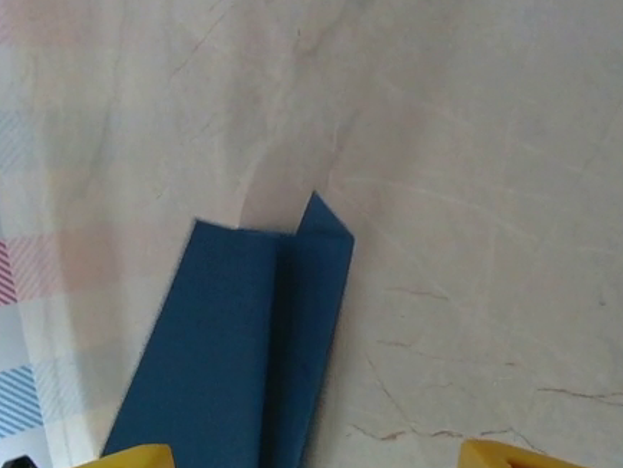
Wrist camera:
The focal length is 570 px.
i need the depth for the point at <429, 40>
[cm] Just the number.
14.2
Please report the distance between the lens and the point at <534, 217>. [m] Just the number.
0.126
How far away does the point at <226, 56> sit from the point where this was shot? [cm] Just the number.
21.9
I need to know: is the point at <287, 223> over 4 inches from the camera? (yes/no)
Yes
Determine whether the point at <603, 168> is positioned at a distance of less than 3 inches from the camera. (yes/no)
No
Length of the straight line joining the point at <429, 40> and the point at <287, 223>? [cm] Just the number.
8.4
